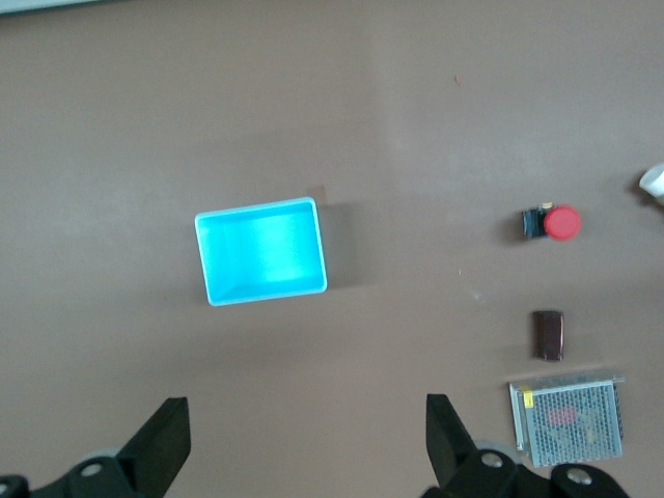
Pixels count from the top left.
**For a two-finger grasp, how wide is the red button? Use centimeters.**
4.0 centimeters

